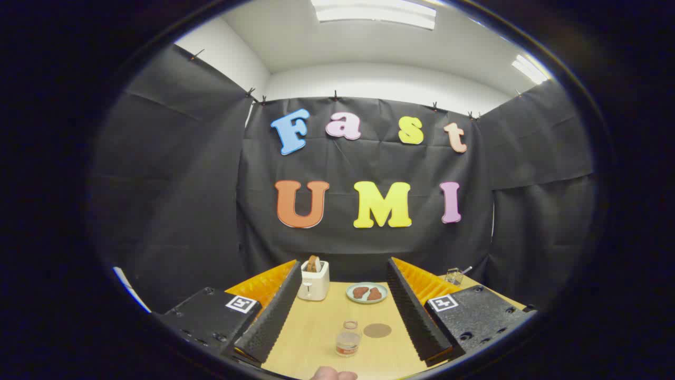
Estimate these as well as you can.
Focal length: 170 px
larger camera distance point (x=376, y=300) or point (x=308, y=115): Point (x=308, y=115).
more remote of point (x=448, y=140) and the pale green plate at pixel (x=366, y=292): Point (x=448, y=140).
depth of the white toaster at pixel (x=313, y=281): 24.2 inches.
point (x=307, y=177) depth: 39.9 inches.
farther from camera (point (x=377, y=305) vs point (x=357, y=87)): Point (x=357, y=87).
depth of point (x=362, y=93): 50.7 inches.
